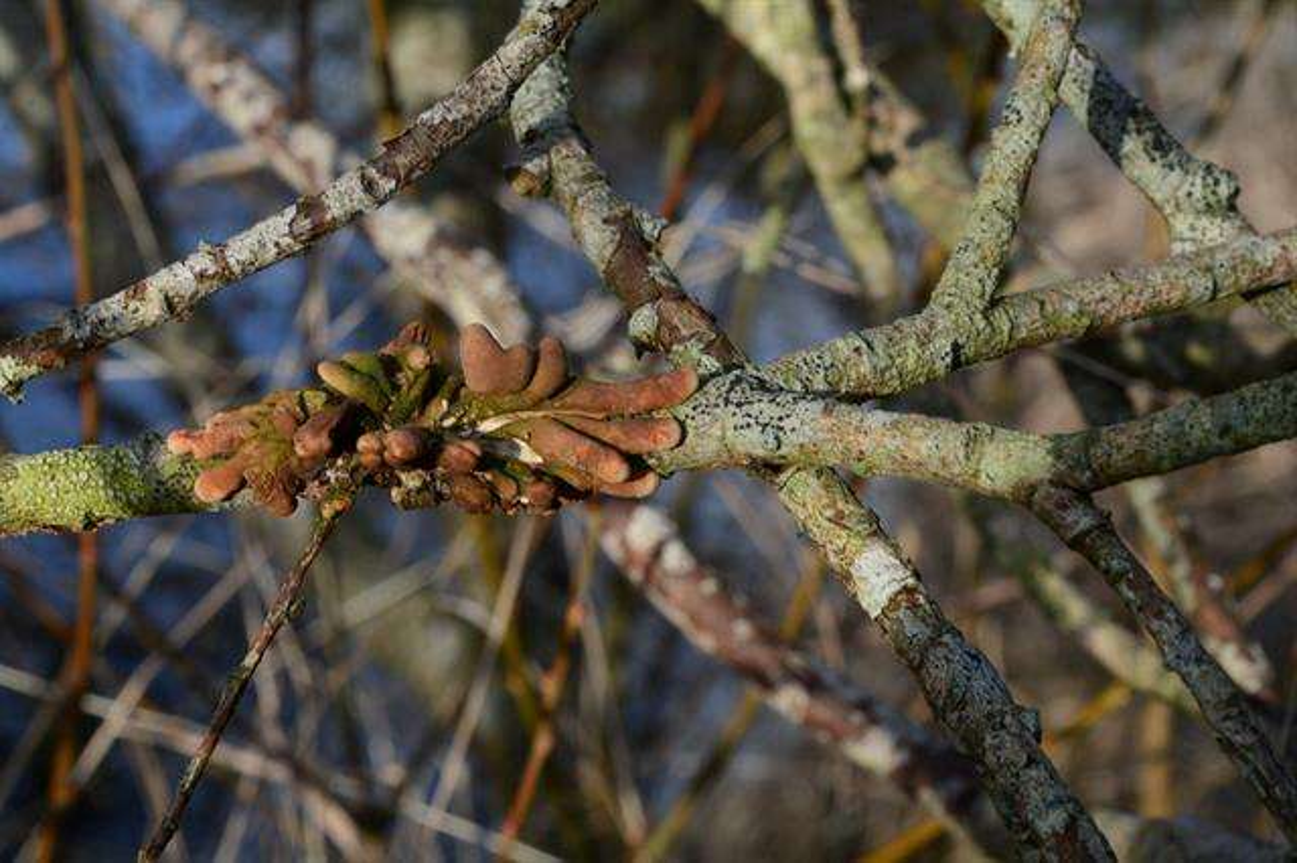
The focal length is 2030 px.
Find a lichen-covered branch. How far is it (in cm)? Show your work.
Pixel: (1081, 614)
Opposite edges: (967, 505), (1196, 712)
Size in pixels = √((1196 - 967)² + (712 - 505)²) = 309 px
Actual size ≈ 6.9 cm
Distance from the camera = focal length · actual size / size in pixels = 2030 · 6.9 / 309 = 45.3 cm
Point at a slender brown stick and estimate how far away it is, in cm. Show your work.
Pixel: (550, 697)
Opposite edges: (505, 855), (594, 515)
Size in pixels = √((594 - 505)² + (855 - 515)²) = 351 px
Actual size ≈ 8.1 cm
Distance from the camera = focal length · actual size / size in pixels = 2030 · 8.1 / 351 = 46.8 cm
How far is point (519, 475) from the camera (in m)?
0.270
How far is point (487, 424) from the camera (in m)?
0.270
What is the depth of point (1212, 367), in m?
0.400
